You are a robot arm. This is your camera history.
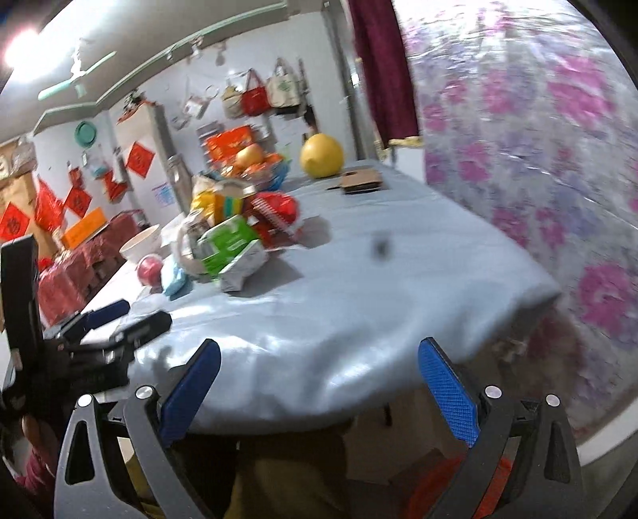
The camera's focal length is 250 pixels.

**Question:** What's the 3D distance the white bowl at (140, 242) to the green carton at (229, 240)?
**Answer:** It's about 30.2 cm.

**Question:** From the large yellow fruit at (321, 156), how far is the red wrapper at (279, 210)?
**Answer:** I get 37.6 cm.

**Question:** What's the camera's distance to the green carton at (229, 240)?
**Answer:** Roughly 29.6 cm.

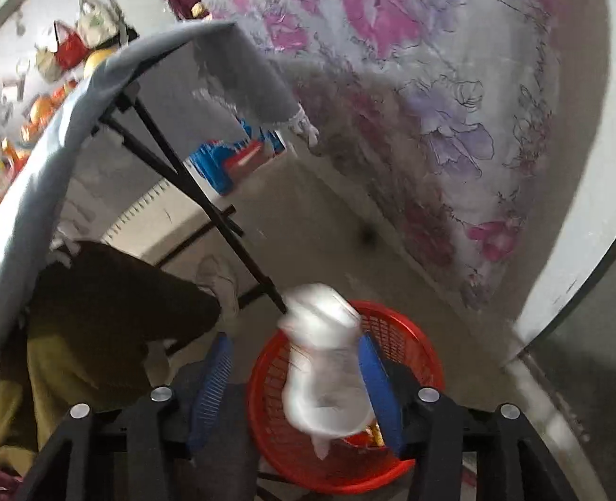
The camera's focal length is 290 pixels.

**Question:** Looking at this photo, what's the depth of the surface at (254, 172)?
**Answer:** Roughly 121.0 cm.

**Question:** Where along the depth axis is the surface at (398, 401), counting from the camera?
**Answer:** About 7.4 cm from the camera.

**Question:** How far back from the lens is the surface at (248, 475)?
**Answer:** It's about 23.3 cm away.

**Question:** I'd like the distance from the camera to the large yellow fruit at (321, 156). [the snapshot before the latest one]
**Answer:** 62.5 cm, roughly.

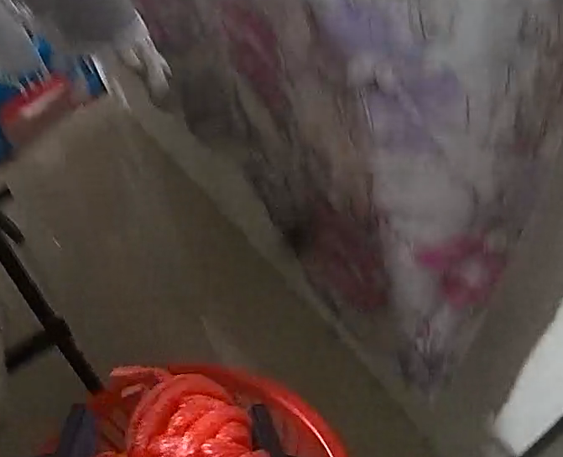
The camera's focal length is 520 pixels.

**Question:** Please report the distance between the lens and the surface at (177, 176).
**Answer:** Roughly 98.2 cm from the viewpoint.

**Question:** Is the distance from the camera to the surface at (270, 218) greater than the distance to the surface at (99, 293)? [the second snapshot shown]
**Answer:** Yes.

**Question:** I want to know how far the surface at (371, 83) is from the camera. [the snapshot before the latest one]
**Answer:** Around 27.6 cm.

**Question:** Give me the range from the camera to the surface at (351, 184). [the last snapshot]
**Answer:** That's 31.2 cm.

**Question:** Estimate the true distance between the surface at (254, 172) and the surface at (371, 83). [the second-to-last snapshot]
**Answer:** My estimate is 99.3 cm.

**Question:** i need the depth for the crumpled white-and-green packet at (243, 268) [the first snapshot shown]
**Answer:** Around 26.8 cm.

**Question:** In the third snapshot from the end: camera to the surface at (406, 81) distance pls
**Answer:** It's about 55.9 cm away.

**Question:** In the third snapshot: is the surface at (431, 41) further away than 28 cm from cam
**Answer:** No.

